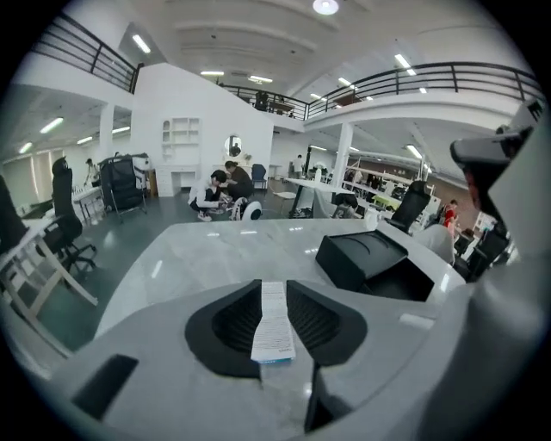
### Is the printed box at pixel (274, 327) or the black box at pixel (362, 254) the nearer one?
the printed box

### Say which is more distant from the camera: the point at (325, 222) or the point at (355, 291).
the point at (325, 222)

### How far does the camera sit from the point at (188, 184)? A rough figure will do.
about 3156 mm

